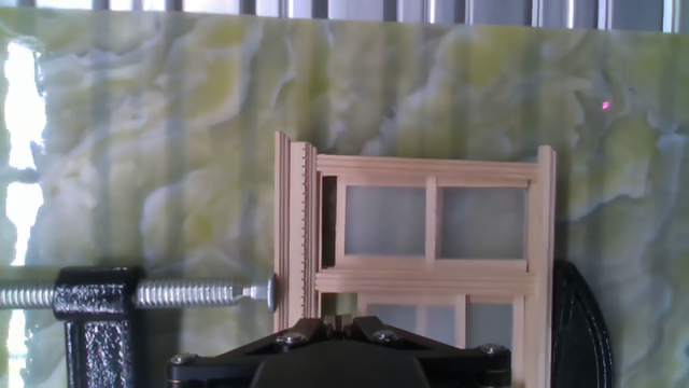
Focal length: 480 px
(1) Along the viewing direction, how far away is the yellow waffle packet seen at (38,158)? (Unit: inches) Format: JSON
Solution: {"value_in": null}
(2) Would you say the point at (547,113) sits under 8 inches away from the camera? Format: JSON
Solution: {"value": false}
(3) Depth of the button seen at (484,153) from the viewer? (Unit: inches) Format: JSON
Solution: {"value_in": null}
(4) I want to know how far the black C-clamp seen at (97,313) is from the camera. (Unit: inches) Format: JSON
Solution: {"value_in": 9.6}
